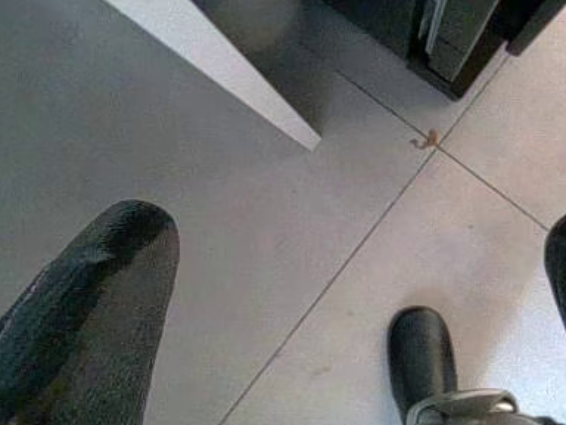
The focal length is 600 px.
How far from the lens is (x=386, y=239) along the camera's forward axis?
0.64 m

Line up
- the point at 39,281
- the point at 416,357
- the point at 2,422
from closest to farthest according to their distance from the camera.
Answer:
the point at 2,422 → the point at 39,281 → the point at 416,357

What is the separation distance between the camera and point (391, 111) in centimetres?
63.2

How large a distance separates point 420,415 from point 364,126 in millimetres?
307

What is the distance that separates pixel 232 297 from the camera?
66.0 cm

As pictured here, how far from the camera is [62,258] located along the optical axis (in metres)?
0.08

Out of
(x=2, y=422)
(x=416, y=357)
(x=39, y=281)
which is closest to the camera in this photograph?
(x=2, y=422)

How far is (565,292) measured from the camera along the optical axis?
0.322ft

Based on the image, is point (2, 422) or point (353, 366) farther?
point (353, 366)

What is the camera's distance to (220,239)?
0.66 meters

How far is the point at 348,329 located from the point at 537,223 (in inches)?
8.97

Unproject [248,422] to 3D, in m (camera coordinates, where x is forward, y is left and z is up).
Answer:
(0.656, 0.037, -0.228)

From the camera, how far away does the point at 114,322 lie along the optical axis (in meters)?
0.08

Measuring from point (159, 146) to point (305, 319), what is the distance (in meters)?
0.25

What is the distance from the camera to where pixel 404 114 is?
0.63 meters

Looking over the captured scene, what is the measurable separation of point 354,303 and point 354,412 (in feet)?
0.38

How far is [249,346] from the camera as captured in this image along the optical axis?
656 mm

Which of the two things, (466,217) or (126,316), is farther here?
(466,217)

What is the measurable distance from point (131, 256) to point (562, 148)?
24.12 inches

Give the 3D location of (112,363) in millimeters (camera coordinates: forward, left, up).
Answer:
(76, 21, -19)

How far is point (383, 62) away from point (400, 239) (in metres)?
0.19

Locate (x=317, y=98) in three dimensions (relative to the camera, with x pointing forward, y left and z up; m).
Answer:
(0.644, -0.038, 0.122)

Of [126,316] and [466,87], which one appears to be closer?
[126,316]
